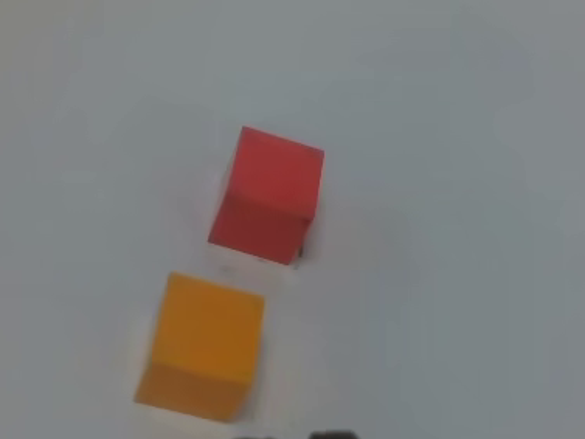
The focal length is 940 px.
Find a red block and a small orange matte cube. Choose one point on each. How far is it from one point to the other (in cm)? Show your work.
Red block: at (267, 213), depth: about 40.5 cm
Small orange matte cube: at (208, 334), depth: about 35.6 cm
Difference in the image plane: about 5.3 cm
Depth difference = 40.5 - 35.6 = 4.9 cm
Total distance = sqrt(difference in the image plane^2 + depth difference^2) = sqrt(5.3^2 + 4.9^2) = 7.2 cm
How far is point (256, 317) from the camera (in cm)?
36.7
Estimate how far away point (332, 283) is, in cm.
43.7
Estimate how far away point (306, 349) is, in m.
0.412
